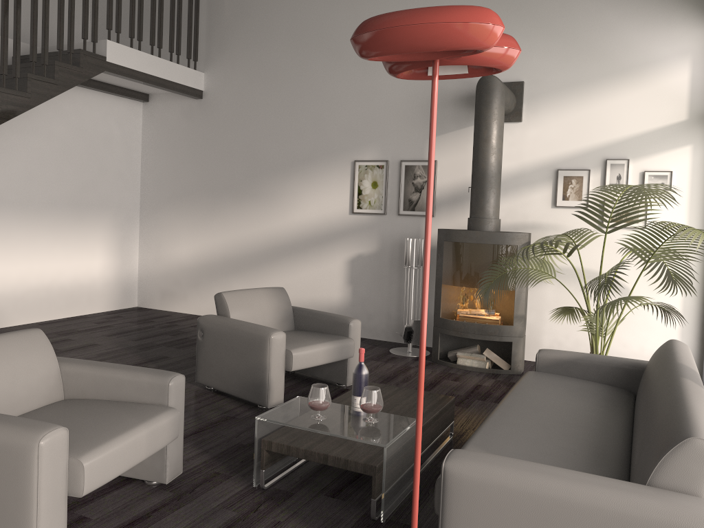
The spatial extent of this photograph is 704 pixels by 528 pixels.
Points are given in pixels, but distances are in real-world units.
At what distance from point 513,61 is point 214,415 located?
3192 millimetres

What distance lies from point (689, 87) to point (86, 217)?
648 cm

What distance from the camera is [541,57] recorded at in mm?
5762

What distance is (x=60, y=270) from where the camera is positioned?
697 cm

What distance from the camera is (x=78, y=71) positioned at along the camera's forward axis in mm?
5882

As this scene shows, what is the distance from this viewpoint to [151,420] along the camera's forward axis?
2631mm

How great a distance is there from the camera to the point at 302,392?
4518 millimetres

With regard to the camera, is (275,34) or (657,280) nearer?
(657,280)

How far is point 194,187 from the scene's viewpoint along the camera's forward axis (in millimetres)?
7608

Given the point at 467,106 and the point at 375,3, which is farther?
the point at 375,3

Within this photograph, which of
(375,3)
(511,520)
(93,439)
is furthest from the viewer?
(375,3)

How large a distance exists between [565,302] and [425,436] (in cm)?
299

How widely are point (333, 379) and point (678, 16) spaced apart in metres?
4.26

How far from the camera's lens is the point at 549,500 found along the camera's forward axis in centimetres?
187

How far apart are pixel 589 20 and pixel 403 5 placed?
1.86 meters

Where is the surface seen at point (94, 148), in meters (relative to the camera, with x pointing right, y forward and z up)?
(-3.09, 7.31, 1.10)

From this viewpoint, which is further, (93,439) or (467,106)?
(467,106)

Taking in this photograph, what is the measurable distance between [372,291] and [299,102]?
7.56ft

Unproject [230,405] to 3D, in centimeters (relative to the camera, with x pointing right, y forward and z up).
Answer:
(-83, 416, -113)

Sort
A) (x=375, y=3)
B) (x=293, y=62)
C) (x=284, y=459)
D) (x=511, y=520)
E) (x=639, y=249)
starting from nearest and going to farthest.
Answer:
(x=511, y=520)
(x=284, y=459)
(x=639, y=249)
(x=375, y=3)
(x=293, y=62)

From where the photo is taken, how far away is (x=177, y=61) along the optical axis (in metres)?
7.13

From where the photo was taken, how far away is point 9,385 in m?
2.69

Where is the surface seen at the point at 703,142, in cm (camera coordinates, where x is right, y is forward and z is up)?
(300, 520, 83)
